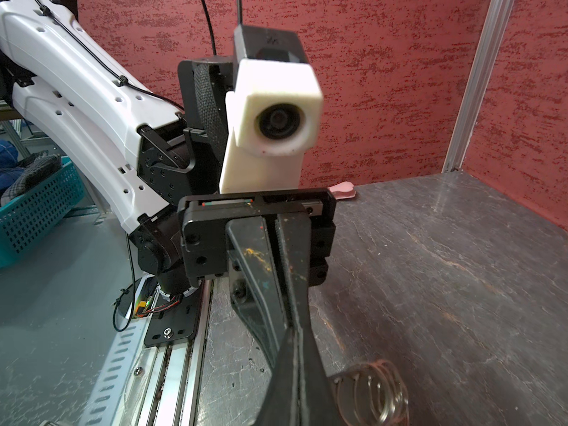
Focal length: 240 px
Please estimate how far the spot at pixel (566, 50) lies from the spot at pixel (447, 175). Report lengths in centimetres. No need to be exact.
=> 32 centimeters
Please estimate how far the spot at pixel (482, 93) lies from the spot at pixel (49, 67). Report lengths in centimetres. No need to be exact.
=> 88 centimeters
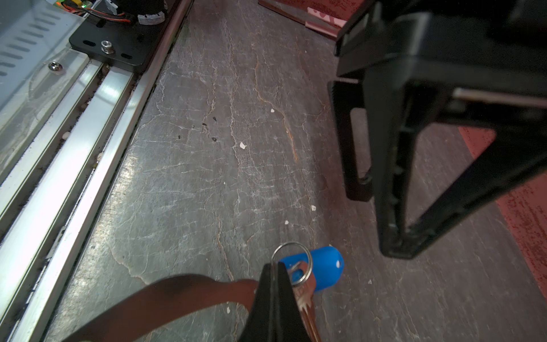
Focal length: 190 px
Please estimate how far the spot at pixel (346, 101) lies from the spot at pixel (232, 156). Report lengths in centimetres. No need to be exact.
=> 14 centimeters
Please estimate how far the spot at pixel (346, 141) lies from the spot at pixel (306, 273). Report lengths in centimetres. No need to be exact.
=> 8 centimeters
